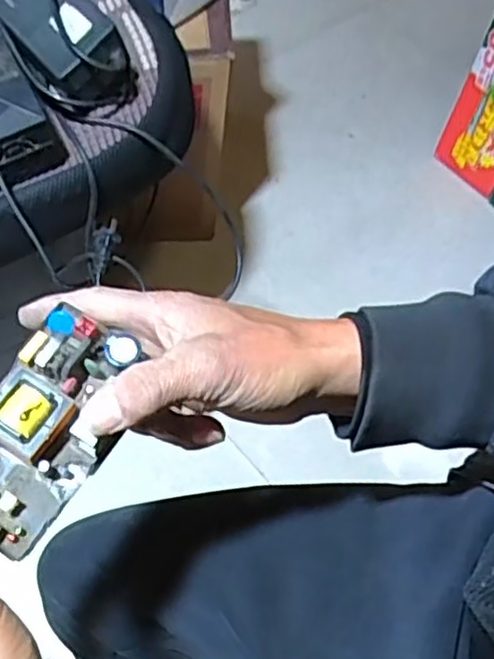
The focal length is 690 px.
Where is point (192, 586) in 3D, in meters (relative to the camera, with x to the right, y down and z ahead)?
(-0.040, 0.196, 0.505)

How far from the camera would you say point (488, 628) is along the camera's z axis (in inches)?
13.81

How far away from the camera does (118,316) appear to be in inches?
14.59

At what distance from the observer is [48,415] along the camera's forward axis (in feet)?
1.09

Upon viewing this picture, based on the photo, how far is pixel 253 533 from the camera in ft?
1.67

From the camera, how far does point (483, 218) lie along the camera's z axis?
123.0 cm

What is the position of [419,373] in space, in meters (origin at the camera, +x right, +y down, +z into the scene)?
(0.083, 0.025, 0.359)

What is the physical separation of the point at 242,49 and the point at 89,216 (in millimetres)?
808

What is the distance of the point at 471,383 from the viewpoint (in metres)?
0.36

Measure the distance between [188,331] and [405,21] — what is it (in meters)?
1.36

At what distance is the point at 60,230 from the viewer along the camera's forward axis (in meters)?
0.68

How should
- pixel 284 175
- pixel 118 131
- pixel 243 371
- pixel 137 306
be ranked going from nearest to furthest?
pixel 243 371, pixel 137 306, pixel 118 131, pixel 284 175

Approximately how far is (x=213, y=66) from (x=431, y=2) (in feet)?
2.72

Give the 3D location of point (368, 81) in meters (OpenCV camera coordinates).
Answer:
(0.203, -0.420, 1.399)

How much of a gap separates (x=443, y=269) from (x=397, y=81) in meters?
0.43

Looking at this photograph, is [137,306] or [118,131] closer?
[137,306]

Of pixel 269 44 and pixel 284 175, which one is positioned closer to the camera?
pixel 284 175

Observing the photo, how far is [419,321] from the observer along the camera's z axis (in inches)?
14.66

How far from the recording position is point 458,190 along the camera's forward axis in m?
1.26

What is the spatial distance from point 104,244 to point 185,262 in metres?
0.43

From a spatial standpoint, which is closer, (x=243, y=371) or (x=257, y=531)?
(x=243, y=371)

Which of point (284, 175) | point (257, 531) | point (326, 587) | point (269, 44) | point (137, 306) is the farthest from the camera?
point (269, 44)
